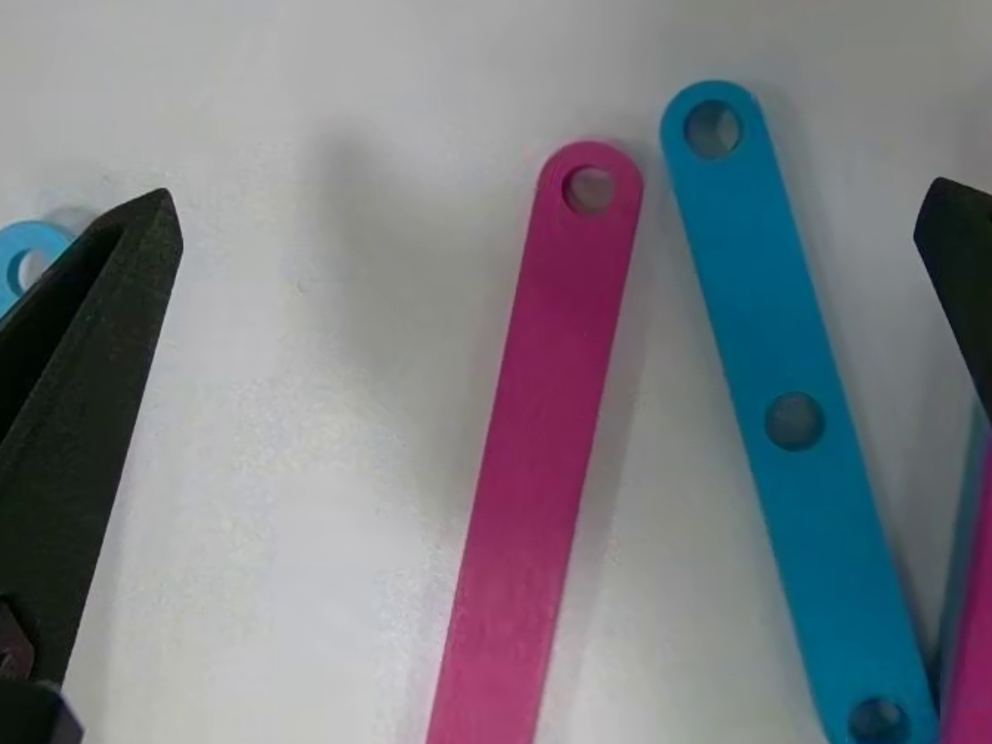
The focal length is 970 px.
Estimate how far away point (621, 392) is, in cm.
17.0
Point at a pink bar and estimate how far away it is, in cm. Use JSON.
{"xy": [575, 259], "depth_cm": 16.5}
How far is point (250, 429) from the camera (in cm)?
18.0
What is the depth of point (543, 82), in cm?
17.4
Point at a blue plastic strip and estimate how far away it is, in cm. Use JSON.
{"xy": [858, 641], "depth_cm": 15.4}
